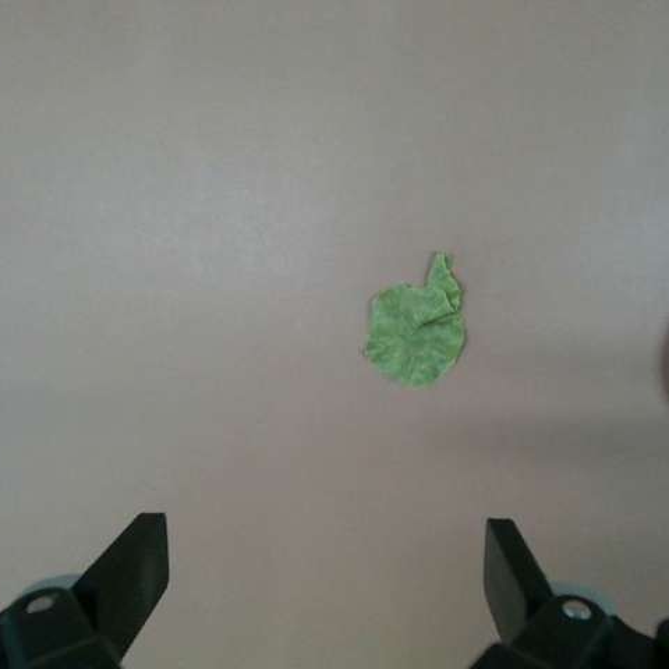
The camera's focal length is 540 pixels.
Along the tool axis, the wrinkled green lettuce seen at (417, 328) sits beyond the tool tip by 43.6 cm.
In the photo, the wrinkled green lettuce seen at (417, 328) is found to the right of the gripper.
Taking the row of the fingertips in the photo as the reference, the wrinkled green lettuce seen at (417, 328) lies above it.
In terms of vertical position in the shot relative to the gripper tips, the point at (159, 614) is further down.
